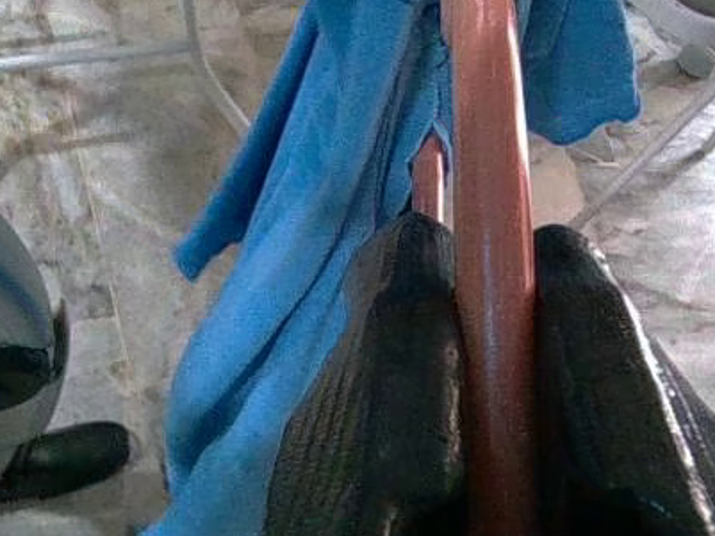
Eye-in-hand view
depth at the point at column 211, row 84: 1094 mm
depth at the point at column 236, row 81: 1177 mm
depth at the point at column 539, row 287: 75 mm
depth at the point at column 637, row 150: 1251 mm
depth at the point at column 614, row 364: 62 mm
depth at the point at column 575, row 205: 1152 mm
